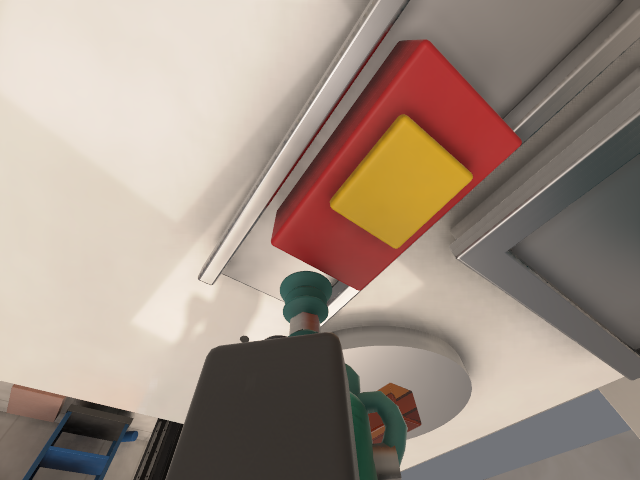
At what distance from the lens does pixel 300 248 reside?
122 millimetres

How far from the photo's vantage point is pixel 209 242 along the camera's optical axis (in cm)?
17.2

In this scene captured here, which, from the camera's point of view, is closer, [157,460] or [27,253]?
[27,253]

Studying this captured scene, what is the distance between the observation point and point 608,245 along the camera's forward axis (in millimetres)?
163

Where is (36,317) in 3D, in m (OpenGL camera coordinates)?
(-0.208, -0.057, -0.205)

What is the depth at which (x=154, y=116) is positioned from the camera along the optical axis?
13.0cm

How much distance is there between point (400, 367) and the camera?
8.87 inches

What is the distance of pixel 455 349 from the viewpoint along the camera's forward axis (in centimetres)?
24.4

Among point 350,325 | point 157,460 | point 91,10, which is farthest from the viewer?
point 157,460

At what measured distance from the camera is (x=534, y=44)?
0.109 meters

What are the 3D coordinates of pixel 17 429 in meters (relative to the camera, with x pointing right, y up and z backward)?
(-2.147, -1.345, -1.985)

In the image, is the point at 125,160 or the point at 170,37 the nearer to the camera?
the point at 170,37

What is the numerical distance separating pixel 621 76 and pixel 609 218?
2.79 inches

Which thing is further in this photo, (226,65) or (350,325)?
(350,325)

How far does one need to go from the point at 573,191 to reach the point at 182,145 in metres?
0.186

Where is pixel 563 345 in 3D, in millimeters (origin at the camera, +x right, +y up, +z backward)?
(214, -93, -246)

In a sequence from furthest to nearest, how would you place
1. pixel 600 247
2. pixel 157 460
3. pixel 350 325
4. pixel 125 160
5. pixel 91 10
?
pixel 157 460 → pixel 350 325 → pixel 600 247 → pixel 125 160 → pixel 91 10

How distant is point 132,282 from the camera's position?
188 millimetres

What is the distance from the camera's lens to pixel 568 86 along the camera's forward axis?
10.6cm

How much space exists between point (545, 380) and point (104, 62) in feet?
1.362

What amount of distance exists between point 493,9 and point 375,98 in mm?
59

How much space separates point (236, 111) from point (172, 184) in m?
0.054

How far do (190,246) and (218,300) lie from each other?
0.160ft
